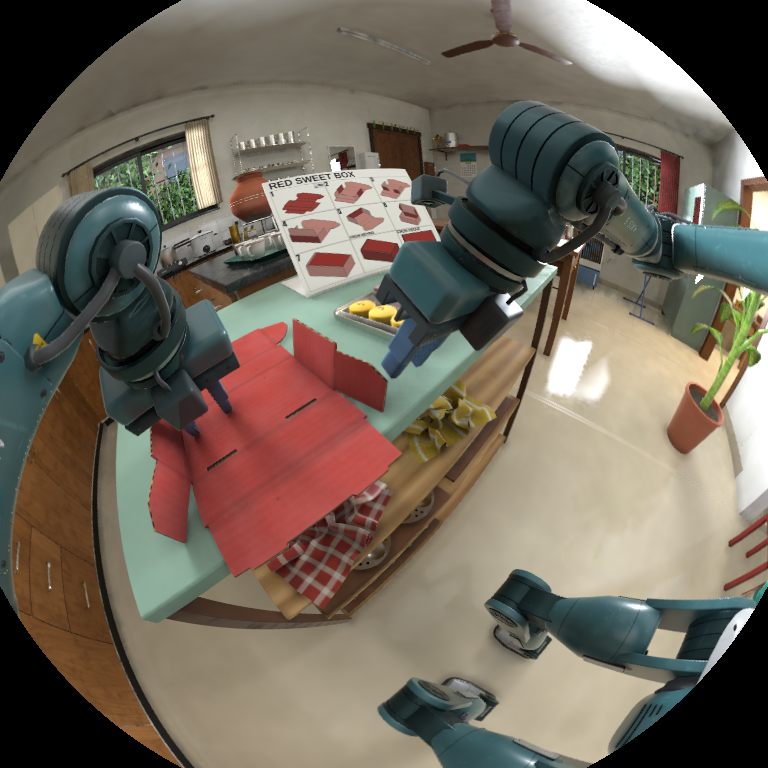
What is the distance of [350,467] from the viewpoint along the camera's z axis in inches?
7.67

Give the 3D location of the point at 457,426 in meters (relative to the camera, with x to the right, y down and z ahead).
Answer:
(0.161, 0.093, 0.552)

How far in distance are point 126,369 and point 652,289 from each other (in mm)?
4648

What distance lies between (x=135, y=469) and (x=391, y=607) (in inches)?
33.06

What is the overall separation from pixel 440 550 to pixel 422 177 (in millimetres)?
995

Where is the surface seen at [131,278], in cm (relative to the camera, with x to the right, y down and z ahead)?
(-11.1, -4.6, 6.9)

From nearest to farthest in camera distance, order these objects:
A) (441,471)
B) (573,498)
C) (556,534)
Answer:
(441,471) → (556,534) → (573,498)

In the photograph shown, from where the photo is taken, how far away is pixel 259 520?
16.2 cm

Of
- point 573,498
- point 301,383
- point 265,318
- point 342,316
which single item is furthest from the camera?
point 573,498

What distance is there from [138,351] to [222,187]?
2.915 m

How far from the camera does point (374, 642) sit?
546 mm

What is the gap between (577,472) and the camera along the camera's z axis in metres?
0.910

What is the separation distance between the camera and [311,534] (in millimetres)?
395

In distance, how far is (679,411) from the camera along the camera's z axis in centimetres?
79.1

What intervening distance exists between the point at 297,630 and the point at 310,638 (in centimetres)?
5.4

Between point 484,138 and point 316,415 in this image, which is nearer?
point 316,415

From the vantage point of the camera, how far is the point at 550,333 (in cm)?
145.5

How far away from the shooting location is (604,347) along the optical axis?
1.583 m

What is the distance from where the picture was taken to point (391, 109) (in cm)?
235.9

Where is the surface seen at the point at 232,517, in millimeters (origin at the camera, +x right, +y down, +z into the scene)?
(-119, 105, 163)

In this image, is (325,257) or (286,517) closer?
(286,517)

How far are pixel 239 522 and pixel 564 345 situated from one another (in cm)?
212.6

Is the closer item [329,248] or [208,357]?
[208,357]
